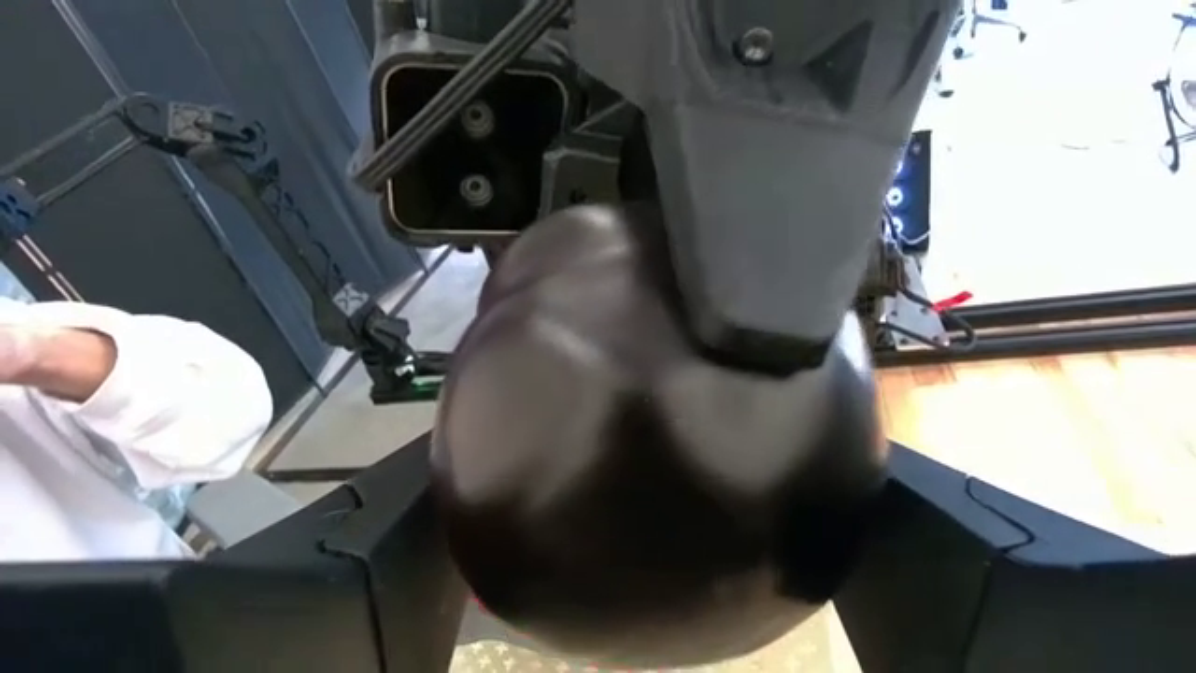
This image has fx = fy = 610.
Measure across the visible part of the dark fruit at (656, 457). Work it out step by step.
Real size ≈ 5.2 cm
Opposite edges: (458, 352), (848, 560)
Apparent size = √((848 - 458)² + (560 - 352)²) = 442 px
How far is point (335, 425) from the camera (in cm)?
252.5
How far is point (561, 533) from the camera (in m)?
0.065
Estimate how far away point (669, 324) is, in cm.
6.5
